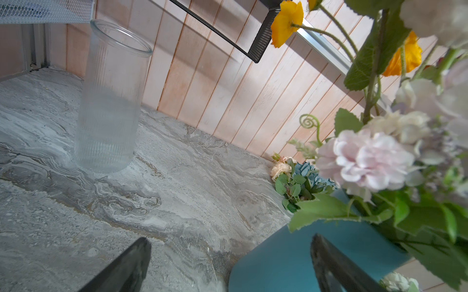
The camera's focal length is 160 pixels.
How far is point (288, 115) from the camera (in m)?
0.605
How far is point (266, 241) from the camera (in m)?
0.225
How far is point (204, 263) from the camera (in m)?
0.261
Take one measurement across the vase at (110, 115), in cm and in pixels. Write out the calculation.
Real size ~ 21.1 cm
Edge pixels: (103, 172), (122, 27)
Apparent size = sqrt((122 - 103)**2 + (172 - 27)**2) = 146 px
